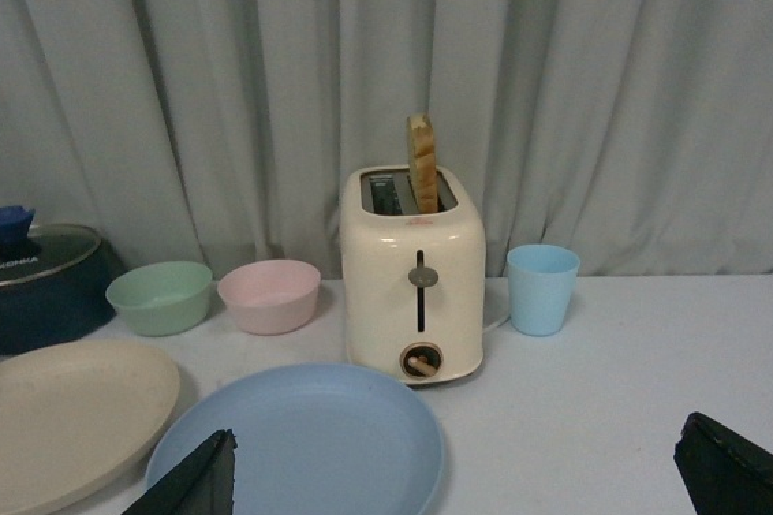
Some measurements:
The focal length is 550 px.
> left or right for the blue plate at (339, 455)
left
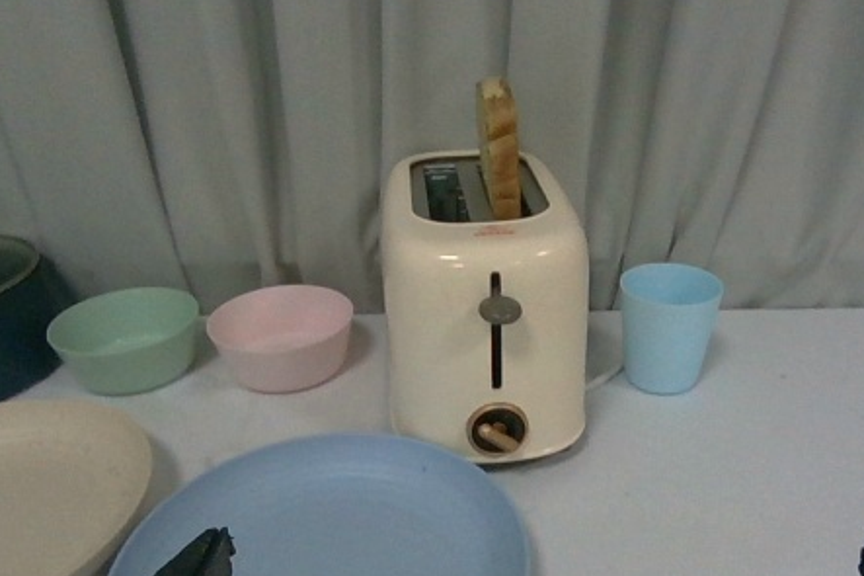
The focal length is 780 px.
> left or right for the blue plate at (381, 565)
left
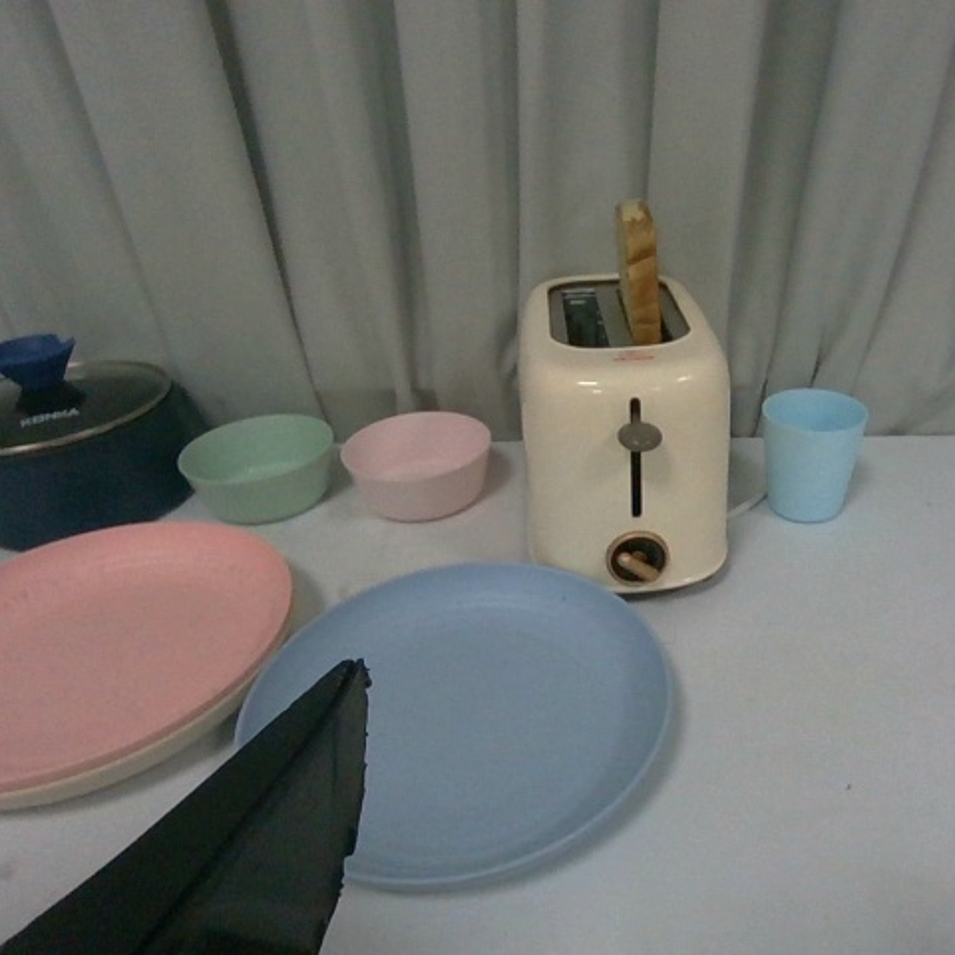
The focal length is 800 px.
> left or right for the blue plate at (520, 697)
left
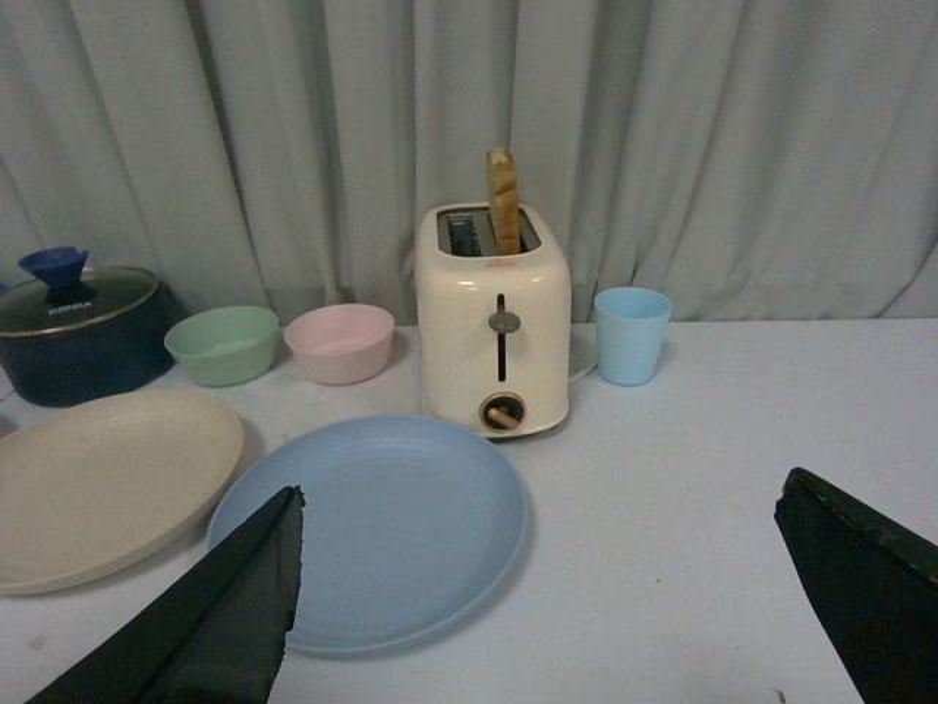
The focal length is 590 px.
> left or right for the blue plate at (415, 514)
left
